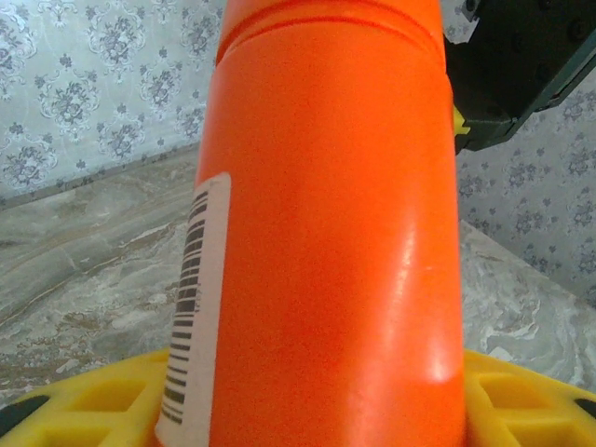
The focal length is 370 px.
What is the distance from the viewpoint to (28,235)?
380 millimetres

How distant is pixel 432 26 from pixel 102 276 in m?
0.391

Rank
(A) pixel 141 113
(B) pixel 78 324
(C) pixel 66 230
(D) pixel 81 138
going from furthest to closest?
1. (A) pixel 141 113
2. (D) pixel 81 138
3. (C) pixel 66 230
4. (B) pixel 78 324

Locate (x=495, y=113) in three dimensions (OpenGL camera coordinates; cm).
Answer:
(7.4, 4.2, -13.8)

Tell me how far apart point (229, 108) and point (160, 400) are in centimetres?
5.2

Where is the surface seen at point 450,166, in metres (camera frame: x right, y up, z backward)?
(0.027, 0.010, -0.066)

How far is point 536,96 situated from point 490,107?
16 mm

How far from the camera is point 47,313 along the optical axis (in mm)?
328

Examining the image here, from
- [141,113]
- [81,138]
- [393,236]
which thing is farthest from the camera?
[141,113]

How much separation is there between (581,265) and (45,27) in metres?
0.813

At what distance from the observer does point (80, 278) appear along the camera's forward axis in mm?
361

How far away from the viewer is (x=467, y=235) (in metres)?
0.614

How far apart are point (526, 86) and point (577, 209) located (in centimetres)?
59.1

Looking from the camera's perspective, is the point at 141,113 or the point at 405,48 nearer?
the point at 405,48

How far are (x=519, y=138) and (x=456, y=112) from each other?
563 millimetres

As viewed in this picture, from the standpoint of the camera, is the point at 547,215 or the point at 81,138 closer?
the point at 81,138

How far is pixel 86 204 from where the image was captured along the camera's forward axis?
1.419ft

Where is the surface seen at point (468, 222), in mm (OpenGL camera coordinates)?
(323, 4, -706)

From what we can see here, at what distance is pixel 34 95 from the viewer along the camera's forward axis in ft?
1.213

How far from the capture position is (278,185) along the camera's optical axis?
54mm

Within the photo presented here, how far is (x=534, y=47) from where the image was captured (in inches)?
4.81

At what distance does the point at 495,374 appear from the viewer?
69 millimetres

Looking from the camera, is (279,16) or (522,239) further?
(522,239)
